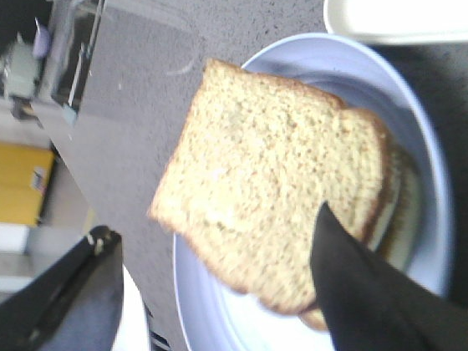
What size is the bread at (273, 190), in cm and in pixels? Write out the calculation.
Actual size: about 10.4 cm
Opposite edges: (234, 289), (315, 88)
Size in pixels = sqrt((315 - 234)^2 + (289 - 88)^2) = 217 px
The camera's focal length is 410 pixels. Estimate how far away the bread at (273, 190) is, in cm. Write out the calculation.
Distance from the camera = focal length * actual size / size in pixels = 410 * 10.4 / 217 = 19.6 cm
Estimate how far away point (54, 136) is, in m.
1.064
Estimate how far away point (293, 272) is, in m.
0.178
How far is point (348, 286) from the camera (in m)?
0.087
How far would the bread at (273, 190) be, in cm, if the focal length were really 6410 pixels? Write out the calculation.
Distance from the camera = focal length * actual size / size in pixels = 6410 * 10.4 / 217 = 307.2 cm
